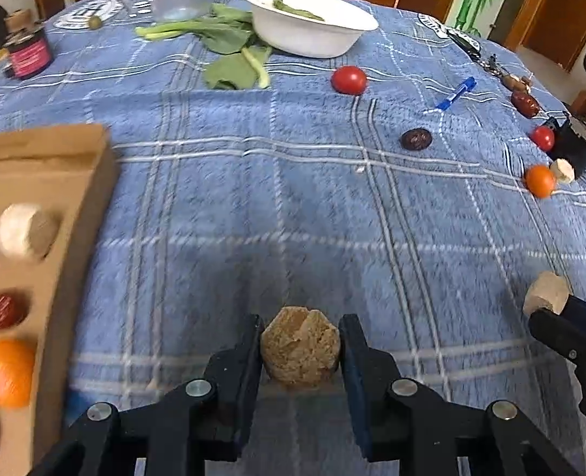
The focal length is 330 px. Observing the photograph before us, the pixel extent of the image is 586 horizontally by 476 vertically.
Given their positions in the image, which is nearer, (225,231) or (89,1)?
(225,231)

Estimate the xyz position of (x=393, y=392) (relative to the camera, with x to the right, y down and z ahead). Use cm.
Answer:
(2.4, 3.7, 7.1)

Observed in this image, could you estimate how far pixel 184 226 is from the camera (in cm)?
19.1

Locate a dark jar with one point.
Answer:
(28, 53)

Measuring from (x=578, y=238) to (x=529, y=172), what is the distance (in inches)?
3.25

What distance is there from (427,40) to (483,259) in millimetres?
384

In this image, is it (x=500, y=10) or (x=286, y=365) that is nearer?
(x=286, y=365)

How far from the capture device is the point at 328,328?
10.6 cm

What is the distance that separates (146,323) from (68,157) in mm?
136

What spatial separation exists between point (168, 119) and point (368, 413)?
9.87 inches

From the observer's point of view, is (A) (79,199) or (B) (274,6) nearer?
(A) (79,199)

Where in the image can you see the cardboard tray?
(32, 154)

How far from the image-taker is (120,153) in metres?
0.22

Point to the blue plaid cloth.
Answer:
(303, 208)

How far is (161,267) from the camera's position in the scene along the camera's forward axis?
0.574ft

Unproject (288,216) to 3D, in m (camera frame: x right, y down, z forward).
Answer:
(-0.003, -0.013, 0.203)

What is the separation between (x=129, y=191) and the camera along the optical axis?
0.20m

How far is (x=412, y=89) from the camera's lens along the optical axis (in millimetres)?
308

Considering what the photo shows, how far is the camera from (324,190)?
21.9cm

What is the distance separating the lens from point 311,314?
11.1cm
